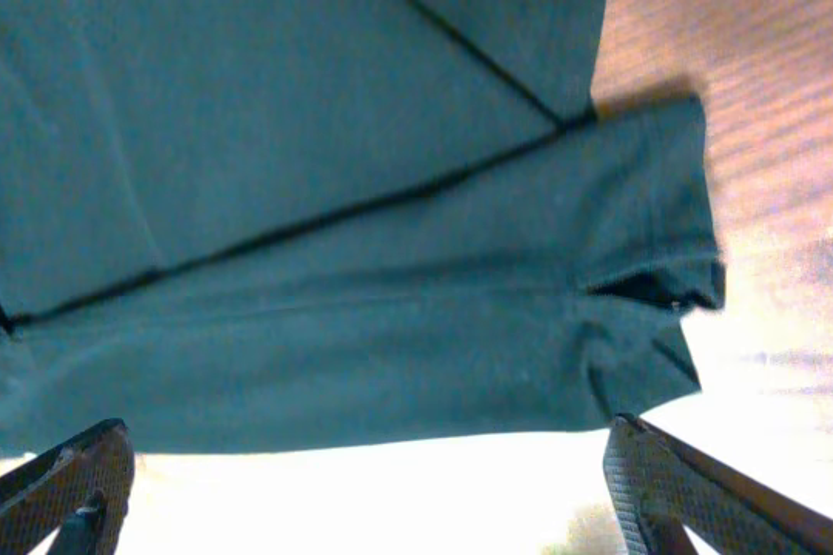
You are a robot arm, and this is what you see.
[INFO] fingertips → the dark fabric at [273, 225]: 187 millimeters
